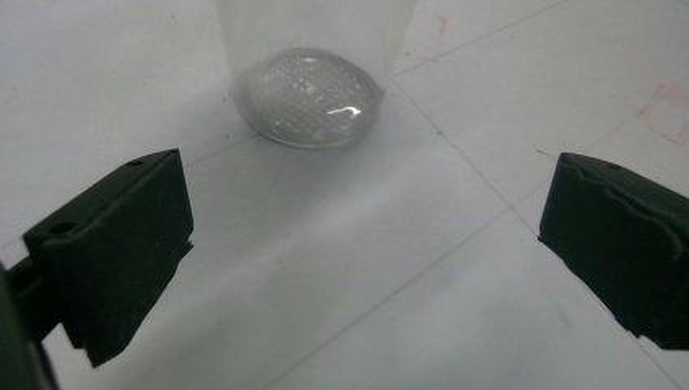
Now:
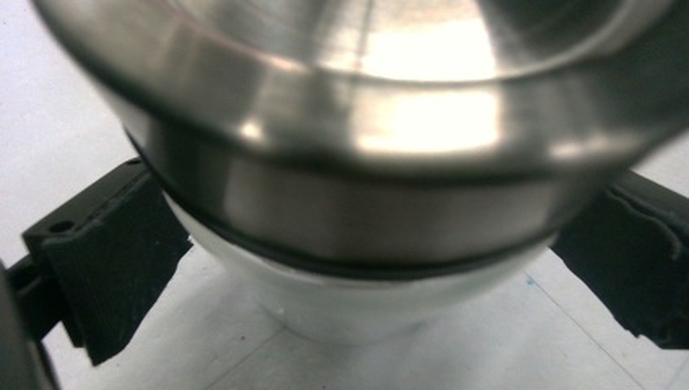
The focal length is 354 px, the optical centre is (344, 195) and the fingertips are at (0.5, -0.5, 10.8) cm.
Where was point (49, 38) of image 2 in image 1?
out of view
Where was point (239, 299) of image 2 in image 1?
[226, 113]
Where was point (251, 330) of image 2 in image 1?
[233, 132]
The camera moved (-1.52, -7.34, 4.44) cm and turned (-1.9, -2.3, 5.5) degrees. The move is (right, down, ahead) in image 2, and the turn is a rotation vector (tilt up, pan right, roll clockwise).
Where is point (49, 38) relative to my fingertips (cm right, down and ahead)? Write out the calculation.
Same point in image 1: out of view, so can't triangulate
Depth by eye ~ 16.7 cm
Right of the camera ~ -14.1 cm
Down from the camera ~ -7.5 cm
Offset = (right, down, depth) - fingertips = (-14.1, -7.5, 16.7) - (0.5, -0.5, 10.8) = (-14.6, -7.0, 5.9) cm
Between the fingers? no
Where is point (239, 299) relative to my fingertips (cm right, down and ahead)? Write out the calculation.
Same point in image 1: (226, 113)
Lens distortion: small
Corrected for the turn = (226, 113) rotated by (1.9, 2.3, -5.5) degrees = (233, 113)
Parallax in y = 113 - 299 = -186 px
Pixels from centre = 113 - 195 = -82 px
Depth = (focal length * move down - pixels from centre * move ahead) / parallax = (354 * (-7.34) - (-82) * 4.44) / (-186) = (-2598.36 - (-364.08)) / (-186) = -2234.28 / (-186) = 12.0 cm
Right of the camera = (x - centre x) * depth / focal length = (239 - 344) * 12.0 / 354 = -3.6 cm
Down from the camera = (y - centre y) * depth / focal length = (299 - 195) * 12.0 / 354 = 3.5 cm
Offset = (right, down, depth) - fingertips = (-3.6, 3.5, 12.0) - (0.5, -0.5, 10.8) = (-4.1, 4.0, 1.2) cm
Between the fingers? no
